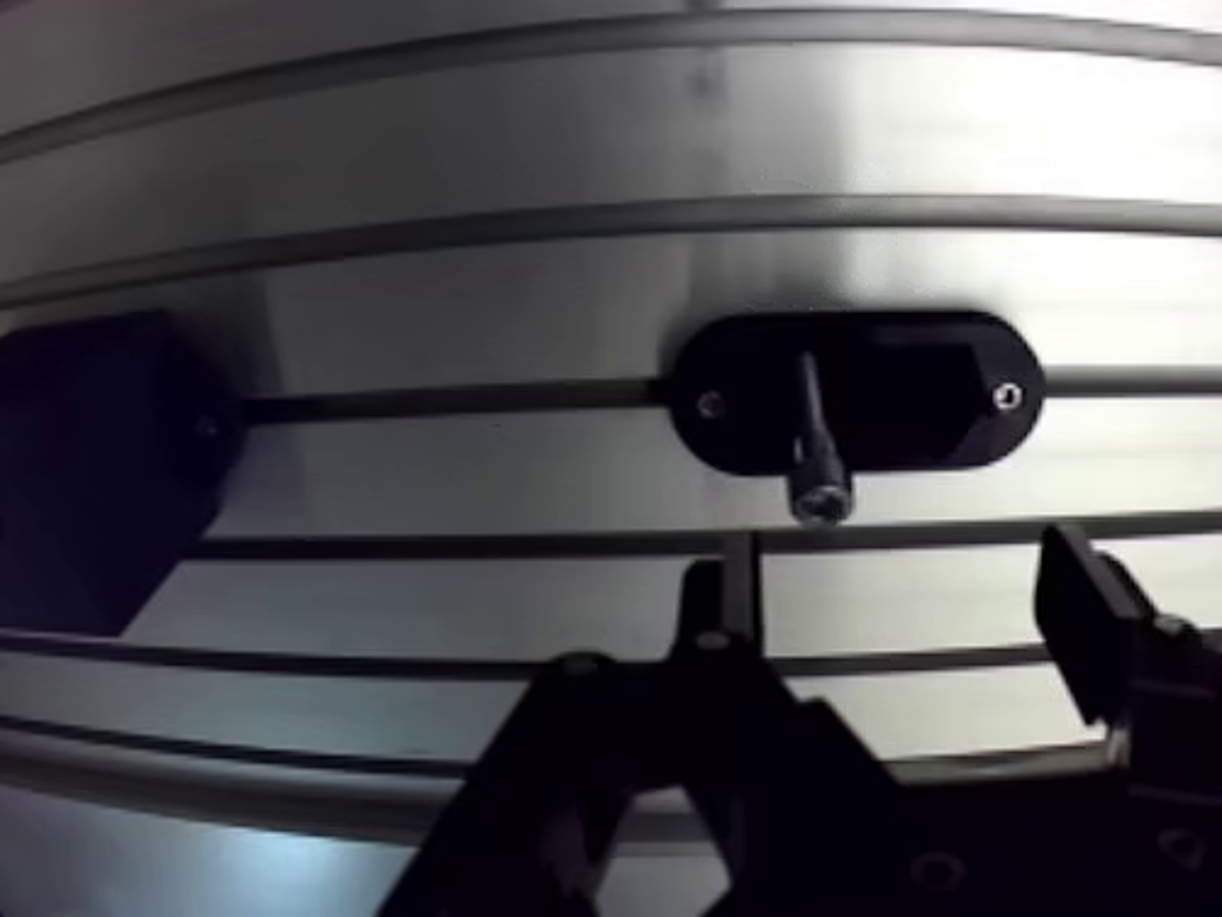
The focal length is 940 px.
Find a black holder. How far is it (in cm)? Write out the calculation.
Location: (942, 393)
Opposite edges: (672, 420), (1040, 410)
Apparent span = sqrt((1040 - 672)**2 + (420 - 410)**2) = 368 px
True span ~ 10.3 cm
Depth = focal length * true span / apparent span = 940 * 10.3 / 368 = 26.3 cm
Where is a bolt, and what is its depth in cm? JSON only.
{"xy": [818, 440], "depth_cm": 22.5}
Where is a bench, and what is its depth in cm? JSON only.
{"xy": [1171, 149], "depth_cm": 22.9}
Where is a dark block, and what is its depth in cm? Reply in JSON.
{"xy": [76, 464], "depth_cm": 20.5}
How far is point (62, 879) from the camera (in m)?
0.374
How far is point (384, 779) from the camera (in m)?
0.338
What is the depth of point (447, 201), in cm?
23.7
